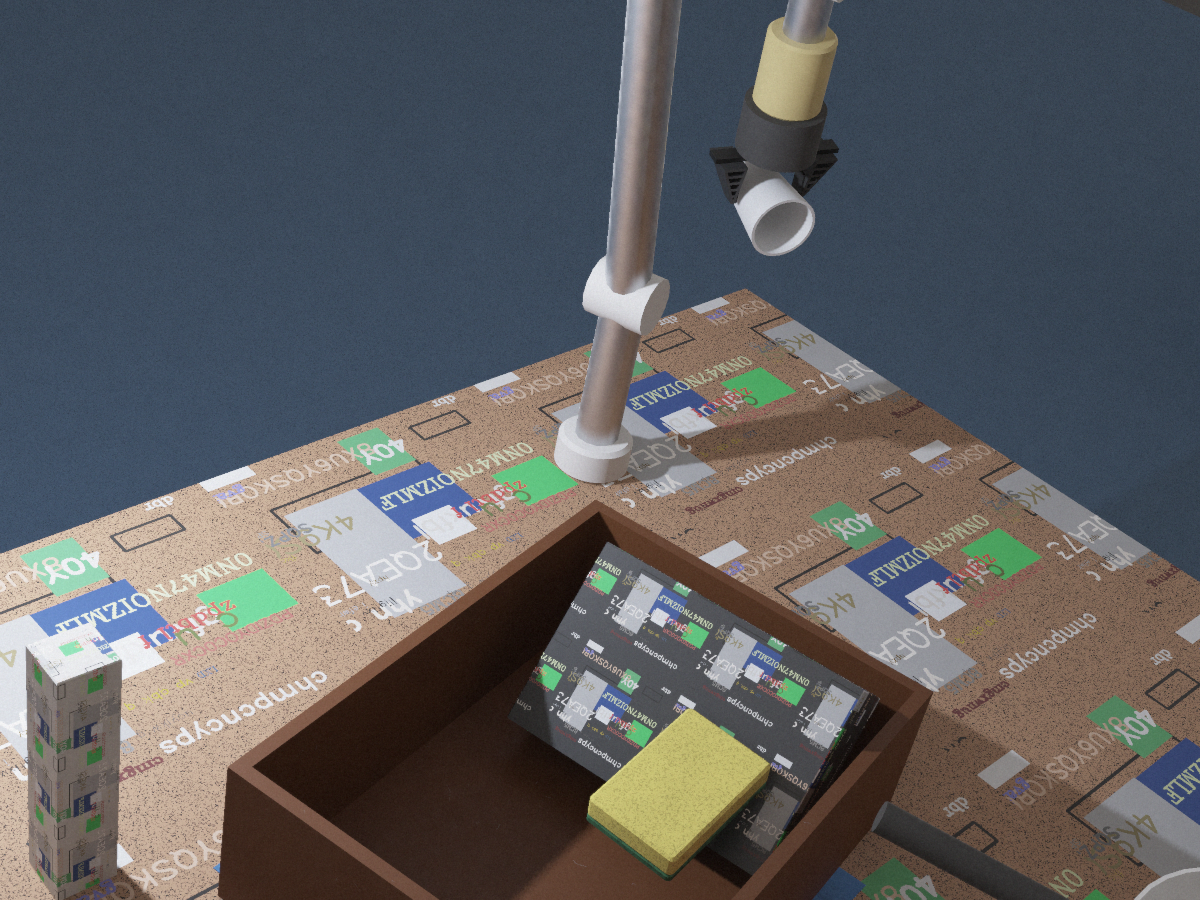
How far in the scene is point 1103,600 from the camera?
1575mm

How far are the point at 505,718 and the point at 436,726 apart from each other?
0.194ft

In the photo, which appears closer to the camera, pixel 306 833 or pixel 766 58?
pixel 306 833

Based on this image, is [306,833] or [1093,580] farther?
[1093,580]

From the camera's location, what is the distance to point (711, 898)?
120.4 cm

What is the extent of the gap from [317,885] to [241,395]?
189.7cm

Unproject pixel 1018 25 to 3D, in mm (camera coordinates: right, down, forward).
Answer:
(1219, -1237, 5062)

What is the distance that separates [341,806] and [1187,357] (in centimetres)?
278.2

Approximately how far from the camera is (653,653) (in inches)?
48.44

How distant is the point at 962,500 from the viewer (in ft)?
5.466

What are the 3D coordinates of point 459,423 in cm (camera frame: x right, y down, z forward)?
(-13.1, -2.5, 162.2)

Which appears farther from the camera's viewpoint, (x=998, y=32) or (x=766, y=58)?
(x=998, y=32)

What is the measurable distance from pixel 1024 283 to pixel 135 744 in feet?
9.303

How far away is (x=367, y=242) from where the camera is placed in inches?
132.40

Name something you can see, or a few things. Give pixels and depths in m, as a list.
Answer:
- sponge (678, 793): 1.139 m
- cup (773, 212): 1.760 m

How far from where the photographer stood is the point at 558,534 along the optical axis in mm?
1314

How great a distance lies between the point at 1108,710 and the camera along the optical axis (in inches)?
57.09

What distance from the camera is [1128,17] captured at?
530.1 centimetres
